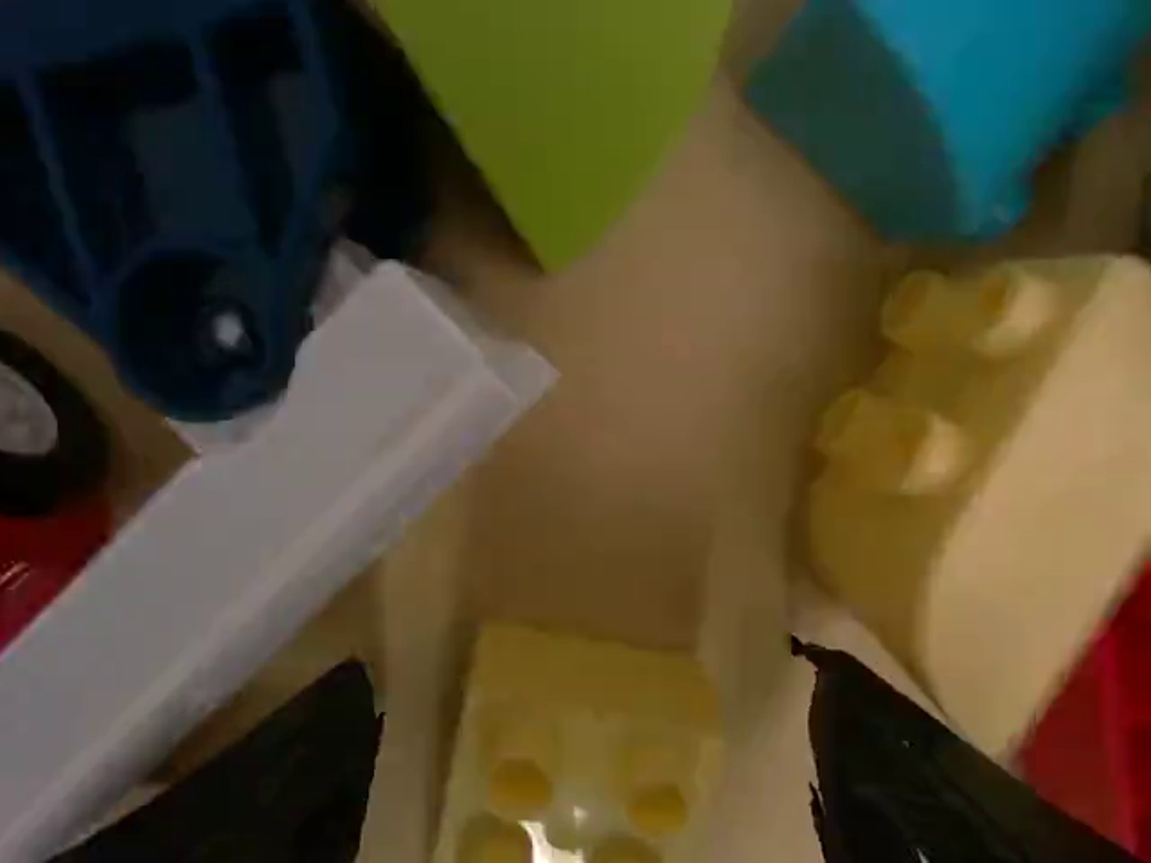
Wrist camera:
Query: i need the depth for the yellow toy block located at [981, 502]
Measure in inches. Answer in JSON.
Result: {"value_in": 2.7}
